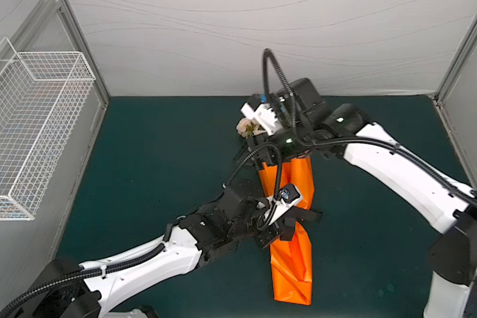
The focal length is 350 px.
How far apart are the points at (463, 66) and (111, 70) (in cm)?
115.7
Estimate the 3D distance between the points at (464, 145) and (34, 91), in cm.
125.5
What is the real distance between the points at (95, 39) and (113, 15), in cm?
11.8
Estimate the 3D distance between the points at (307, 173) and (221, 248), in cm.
39.1
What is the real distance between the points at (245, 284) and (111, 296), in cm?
45.1
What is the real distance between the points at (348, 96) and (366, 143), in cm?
73.0
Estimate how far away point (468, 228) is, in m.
0.45
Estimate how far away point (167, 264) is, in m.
0.53
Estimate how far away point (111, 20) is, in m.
1.02
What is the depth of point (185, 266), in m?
0.56
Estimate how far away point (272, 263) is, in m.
0.79
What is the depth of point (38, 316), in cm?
44.1
